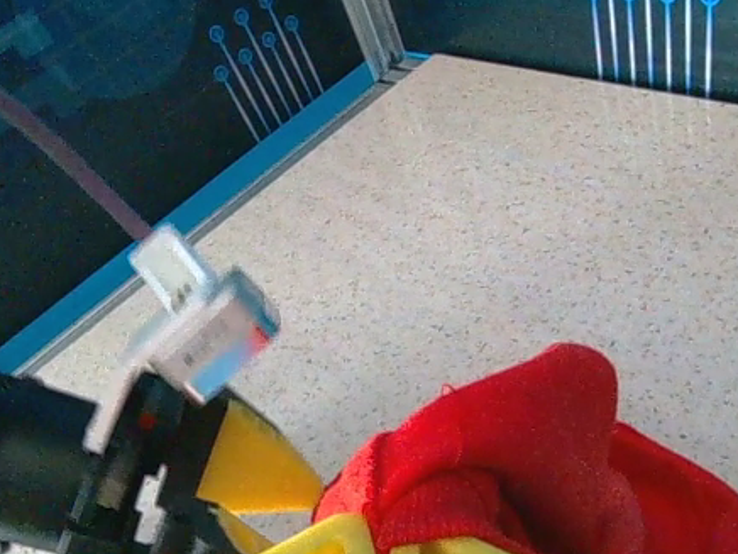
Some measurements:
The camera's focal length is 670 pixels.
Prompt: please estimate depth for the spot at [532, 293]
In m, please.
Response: Roughly 0.490 meters from the viewpoint.

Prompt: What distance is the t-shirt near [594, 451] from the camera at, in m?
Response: It's roughly 0.118 meters from the lens.

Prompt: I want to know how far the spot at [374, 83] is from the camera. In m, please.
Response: Roughly 0.873 meters from the viewpoint.

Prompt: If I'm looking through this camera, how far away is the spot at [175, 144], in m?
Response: 0.774 meters or so.

